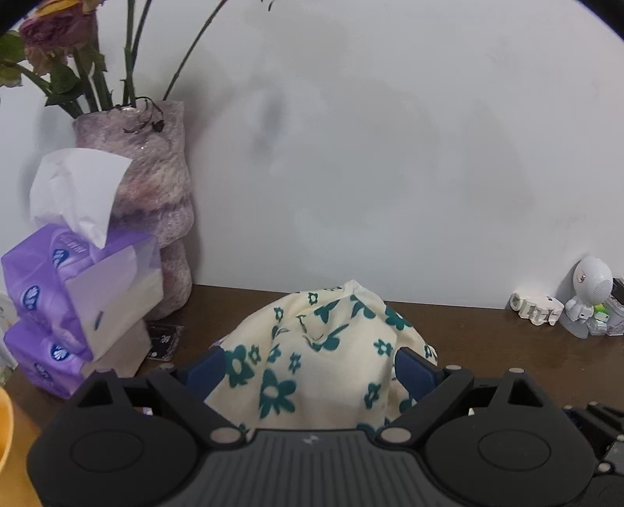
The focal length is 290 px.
what is distance of the table near (x=487, y=351) to the camera
A) 311 millimetres B) 883 millimetres C) 524 millimetres D) 1489 millimetres
A) 311 millimetres
What's the range from the camera to the surface at (x=489, y=201)?
A) 319 millimetres B) 127 millimetres C) 201 millimetres
A) 319 millimetres
Tell me if the surface at (x=349, y=70) is farther away than the surface at (x=438, y=252).
A) Yes B) No
B) No
